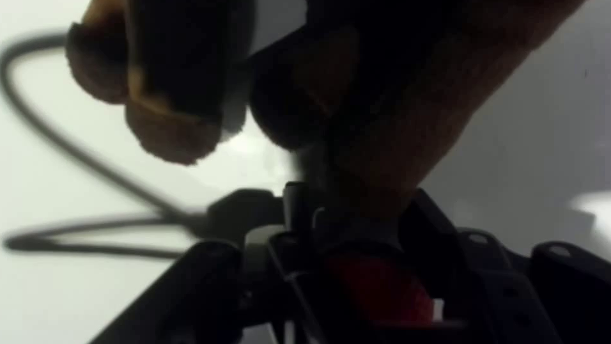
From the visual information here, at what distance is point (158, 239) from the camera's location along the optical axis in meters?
0.186

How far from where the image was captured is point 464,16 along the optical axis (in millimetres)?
105

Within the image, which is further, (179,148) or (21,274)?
(21,274)

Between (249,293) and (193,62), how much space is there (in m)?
0.058

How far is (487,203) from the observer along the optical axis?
18.0cm

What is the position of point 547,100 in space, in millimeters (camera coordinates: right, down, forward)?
(81, -24, 164)

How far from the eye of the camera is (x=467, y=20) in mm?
105

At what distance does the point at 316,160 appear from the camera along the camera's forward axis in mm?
172

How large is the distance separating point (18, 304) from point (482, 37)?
0.208 m

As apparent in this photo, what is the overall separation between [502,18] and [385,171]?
44 millimetres

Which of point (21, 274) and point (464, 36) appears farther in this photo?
point (21, 274)

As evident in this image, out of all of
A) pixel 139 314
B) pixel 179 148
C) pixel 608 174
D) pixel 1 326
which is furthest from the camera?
pixel 1 326

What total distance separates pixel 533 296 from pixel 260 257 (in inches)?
2.54

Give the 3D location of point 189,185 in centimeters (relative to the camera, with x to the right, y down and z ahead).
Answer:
(-4.4, 0.5, 17.6)

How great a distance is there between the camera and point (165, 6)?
10.0 cm

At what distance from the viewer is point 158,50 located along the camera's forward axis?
106 mm

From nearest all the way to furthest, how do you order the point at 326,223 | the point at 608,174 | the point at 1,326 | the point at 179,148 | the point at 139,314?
the point at 139,314
the point at 179,148
the point at 326,223
the point at 608,174
the point at 1,326

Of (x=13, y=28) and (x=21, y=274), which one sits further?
(x=21, y=274)

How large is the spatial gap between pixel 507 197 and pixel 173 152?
124mm

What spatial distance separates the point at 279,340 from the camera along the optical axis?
12.0 cm

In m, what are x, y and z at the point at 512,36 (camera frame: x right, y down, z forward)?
(0.045, -0.029, 0.104)

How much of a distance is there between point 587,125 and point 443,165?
4.9 centimetres

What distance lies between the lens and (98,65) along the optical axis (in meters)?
0.121
